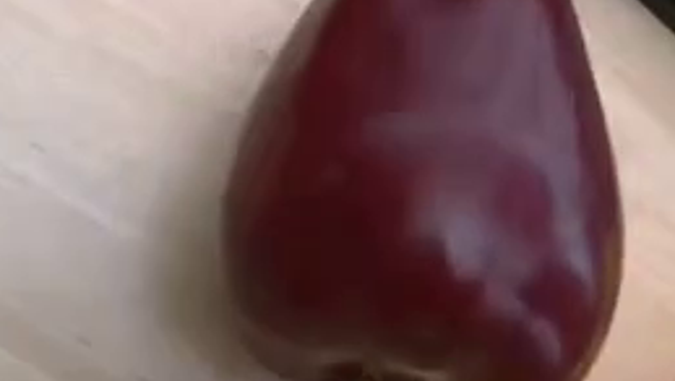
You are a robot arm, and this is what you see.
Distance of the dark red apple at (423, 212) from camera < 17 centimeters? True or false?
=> True.
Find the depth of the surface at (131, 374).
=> 16.3 centimeters.
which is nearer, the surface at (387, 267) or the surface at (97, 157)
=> The surface at (387, 267).
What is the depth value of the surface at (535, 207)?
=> 13.6 centimeters.
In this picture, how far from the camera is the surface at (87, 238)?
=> 16.5 centimeters.
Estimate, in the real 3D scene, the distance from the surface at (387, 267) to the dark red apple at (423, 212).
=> 1.0 centimeters.
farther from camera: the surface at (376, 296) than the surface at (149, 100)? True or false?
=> False.
